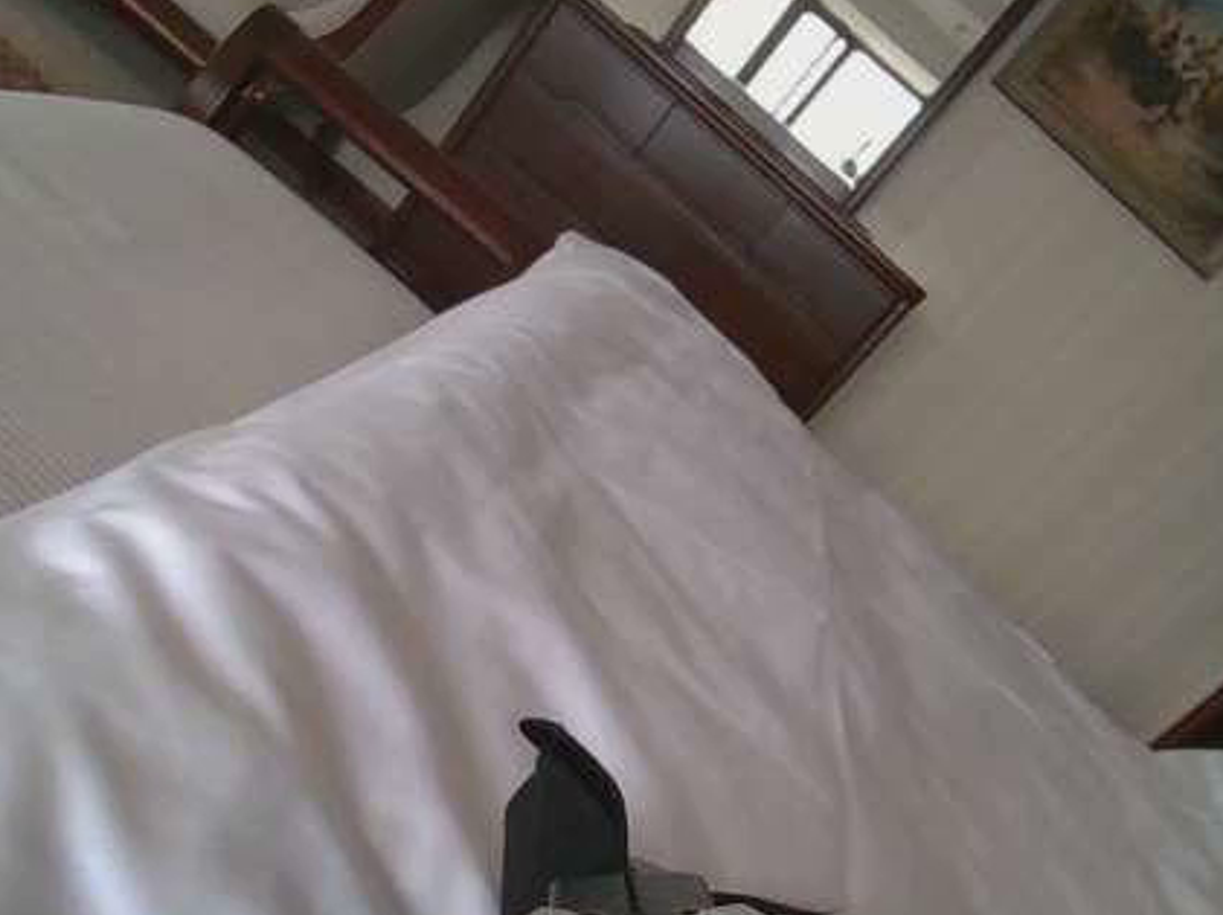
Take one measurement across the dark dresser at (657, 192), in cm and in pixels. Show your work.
Physical span ≈ 112.4 cm
Edges: (503, 60), (856, 362)
Apparent span = √((856 − 503)² + (362 − 60)²) = 465 px
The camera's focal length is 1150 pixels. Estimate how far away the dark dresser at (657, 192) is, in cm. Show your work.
Distance from the camera = focal length × physical span / apparent span = 1150 × 112.4 / 465 = 278.0 cm
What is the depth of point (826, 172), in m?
3.105
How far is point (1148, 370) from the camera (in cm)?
319.9
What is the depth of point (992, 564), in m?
3.452
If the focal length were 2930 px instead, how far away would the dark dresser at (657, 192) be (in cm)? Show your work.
Distance from the camera = focal length × physical span / apparent span = 2930 × 112.4 / 465 = 708.2 cm
